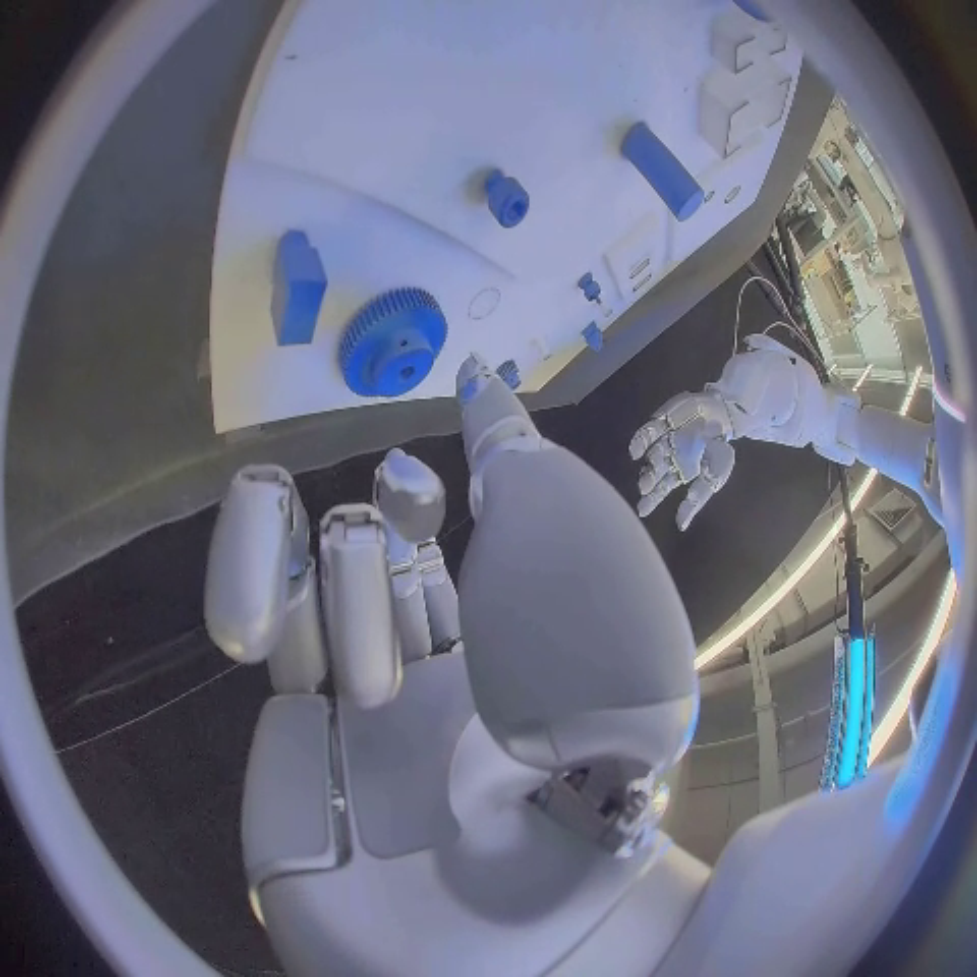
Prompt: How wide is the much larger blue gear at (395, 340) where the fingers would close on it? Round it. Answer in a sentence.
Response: The width across the much larger blue gear at (395, 340) works out to 6 centimetres.

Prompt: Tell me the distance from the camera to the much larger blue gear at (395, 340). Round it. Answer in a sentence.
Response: The much larger blue gear at (395, 340) has a depth from the camera of 12 centimetres.

